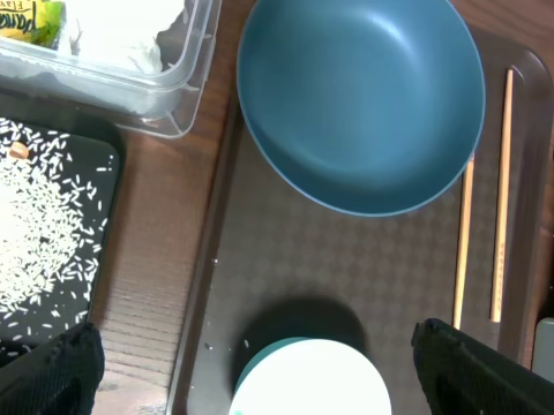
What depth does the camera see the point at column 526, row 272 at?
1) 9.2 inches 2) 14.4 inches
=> 2) 14.4 inches
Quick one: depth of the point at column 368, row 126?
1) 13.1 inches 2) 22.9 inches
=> 1) 13.1 inches
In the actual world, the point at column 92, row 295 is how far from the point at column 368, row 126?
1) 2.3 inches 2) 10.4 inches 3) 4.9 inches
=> 2) 10.4 inches
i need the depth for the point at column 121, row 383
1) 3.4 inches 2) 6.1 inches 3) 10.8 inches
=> 3) 10.8 inches
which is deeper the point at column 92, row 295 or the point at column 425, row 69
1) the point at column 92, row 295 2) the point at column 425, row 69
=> 2) the point at column 425, row 69
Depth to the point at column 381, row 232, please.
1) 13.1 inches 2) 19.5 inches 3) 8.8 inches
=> 1) 13.1 inches
